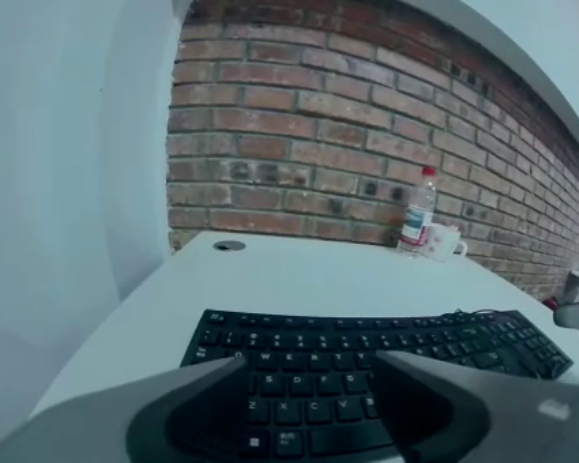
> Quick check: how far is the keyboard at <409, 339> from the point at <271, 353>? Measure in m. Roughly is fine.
0.12
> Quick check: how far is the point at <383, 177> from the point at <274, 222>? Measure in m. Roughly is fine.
0.30
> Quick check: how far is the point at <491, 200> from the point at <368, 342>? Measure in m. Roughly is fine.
0.73
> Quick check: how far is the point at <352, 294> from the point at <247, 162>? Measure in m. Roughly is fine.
0.37
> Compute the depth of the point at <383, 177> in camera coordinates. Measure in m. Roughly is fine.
0.49
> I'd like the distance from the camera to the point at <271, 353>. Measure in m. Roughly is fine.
0.14
